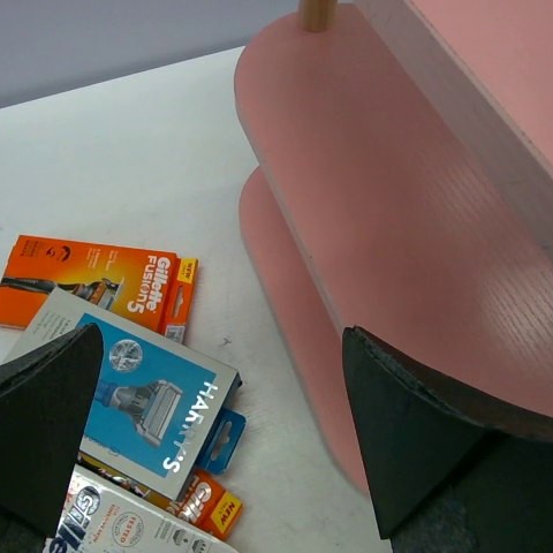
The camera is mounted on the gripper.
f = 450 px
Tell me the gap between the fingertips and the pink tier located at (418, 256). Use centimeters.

16.4 cm

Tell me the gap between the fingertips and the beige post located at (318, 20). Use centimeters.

30.8 cm

